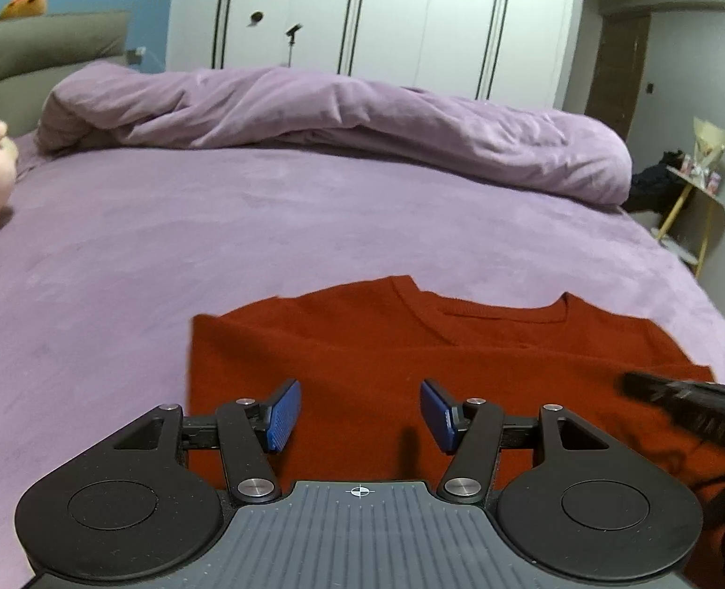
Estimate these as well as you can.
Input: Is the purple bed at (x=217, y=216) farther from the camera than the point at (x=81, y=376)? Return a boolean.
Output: True
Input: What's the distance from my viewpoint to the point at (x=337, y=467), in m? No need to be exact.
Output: 0.16
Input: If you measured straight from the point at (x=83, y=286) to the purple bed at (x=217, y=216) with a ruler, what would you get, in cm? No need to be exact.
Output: 18
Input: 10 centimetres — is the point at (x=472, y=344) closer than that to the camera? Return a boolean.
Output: False
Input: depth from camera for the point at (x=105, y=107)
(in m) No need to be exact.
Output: 0.58
